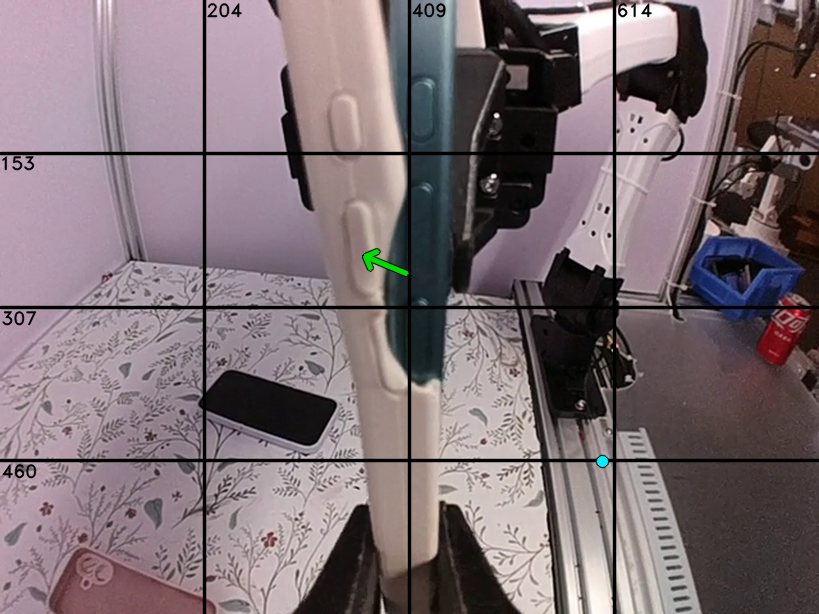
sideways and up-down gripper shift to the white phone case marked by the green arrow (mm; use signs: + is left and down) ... (5, -71)
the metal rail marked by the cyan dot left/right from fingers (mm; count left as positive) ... -205
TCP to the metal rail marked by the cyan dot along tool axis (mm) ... 232
